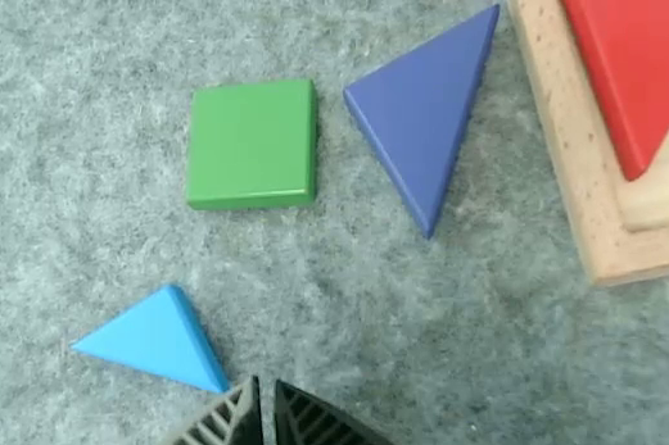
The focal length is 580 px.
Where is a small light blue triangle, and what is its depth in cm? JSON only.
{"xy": [154, 339], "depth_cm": 16.2}
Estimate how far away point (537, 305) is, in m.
0.150
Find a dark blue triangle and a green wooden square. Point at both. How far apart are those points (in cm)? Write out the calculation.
Dark blue triangle: at (429, 108), depth ≈ 15.9 cm
Green wooden square: at (252, 142), depth ≈ 16.3 cm
Gap across the image ≈ 4.9 cm
Depth gap = 16.3 - 15.9 = 0.4 cm
Distance = √(gap across the image² + depth gap²) = √(4.9² + 0.4²) = 4.9 cm
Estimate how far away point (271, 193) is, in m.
0.160
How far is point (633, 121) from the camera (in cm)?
14.8
